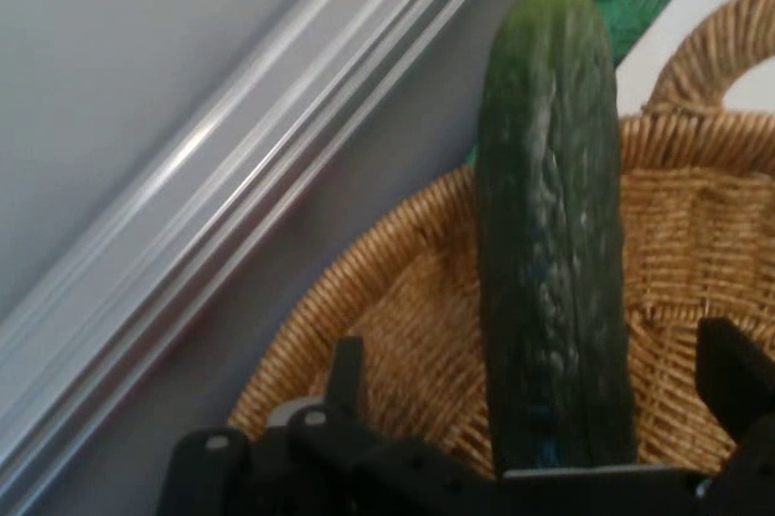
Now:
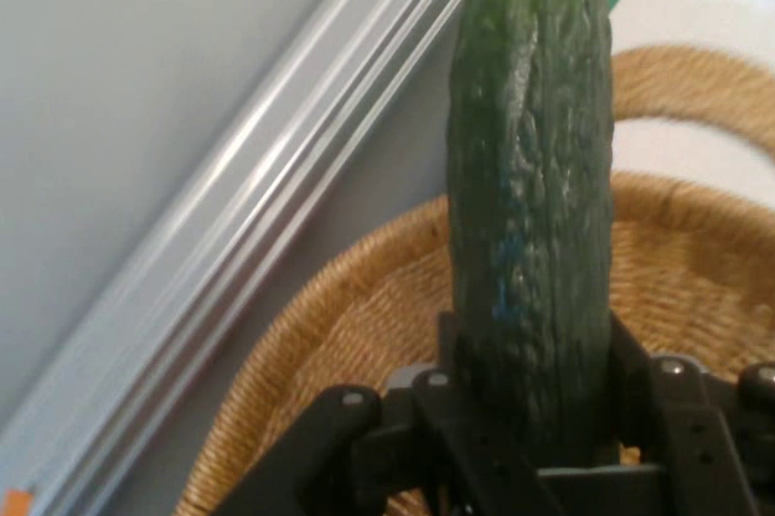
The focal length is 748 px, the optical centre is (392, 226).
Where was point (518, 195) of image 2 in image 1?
moved
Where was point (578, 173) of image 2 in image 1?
moved
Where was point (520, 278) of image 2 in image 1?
moved
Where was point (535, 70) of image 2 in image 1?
moved
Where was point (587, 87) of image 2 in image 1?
moved
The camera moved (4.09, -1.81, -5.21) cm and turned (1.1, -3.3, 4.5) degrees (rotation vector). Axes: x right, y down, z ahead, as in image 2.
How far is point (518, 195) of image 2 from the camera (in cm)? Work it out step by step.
In image 1: it moved, so can't triangulate
Depth by eye ≈ 13.5 cm
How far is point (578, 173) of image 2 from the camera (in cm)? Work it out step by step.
In image 1: it moved, so can't triangulate
Depth by eye ≈ 13.6 cm
